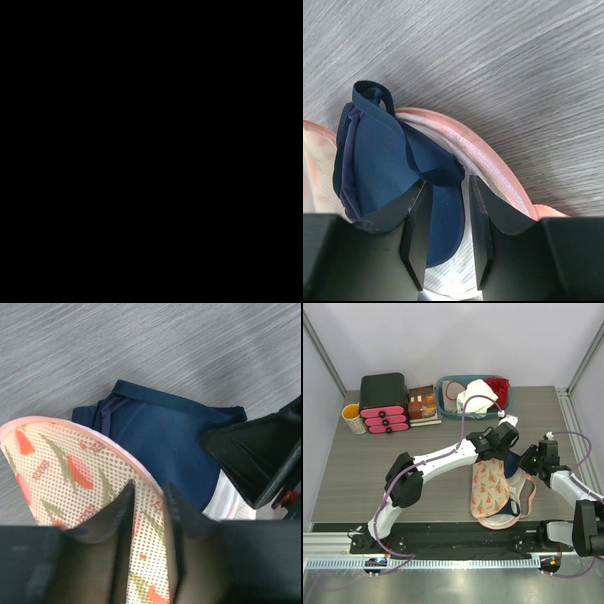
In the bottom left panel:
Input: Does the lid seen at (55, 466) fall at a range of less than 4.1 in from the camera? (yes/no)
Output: no
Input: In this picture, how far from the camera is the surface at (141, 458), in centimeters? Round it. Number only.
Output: 22
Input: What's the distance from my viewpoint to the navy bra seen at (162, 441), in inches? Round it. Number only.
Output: 9
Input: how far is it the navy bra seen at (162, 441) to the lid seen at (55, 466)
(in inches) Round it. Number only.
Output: 4
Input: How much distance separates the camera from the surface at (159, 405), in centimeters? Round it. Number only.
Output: 21
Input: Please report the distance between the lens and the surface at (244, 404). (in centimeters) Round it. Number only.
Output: 27
